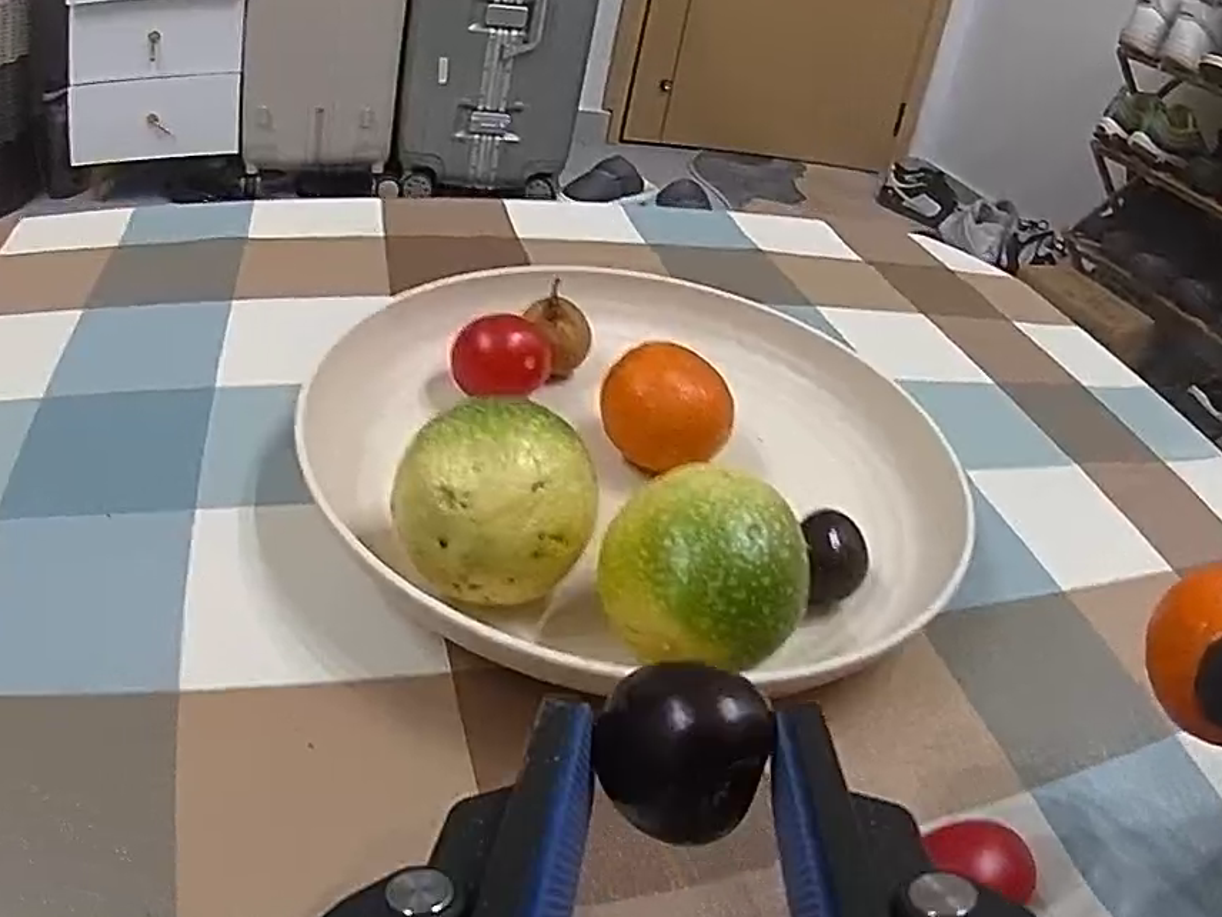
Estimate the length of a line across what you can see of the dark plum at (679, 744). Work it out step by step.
Real size ≈ 2.5 cm
Endpoints: (652, 836), (703, 666)
Size in the image = √((703 - 652)² + (836 - 666)²) = 177 px
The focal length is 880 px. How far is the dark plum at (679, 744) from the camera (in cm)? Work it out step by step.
Depth = focal length × real size / size in the image = 880 × 2.5 / 177 = 12.4 cm
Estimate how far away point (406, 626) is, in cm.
20.8
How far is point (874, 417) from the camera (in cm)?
30.1
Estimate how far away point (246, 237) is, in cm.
35.6
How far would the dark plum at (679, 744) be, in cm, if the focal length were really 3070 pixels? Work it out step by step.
Depth = focal length × real size / size in the image = 3070 × 2.5 / 177 = 43.4 cm
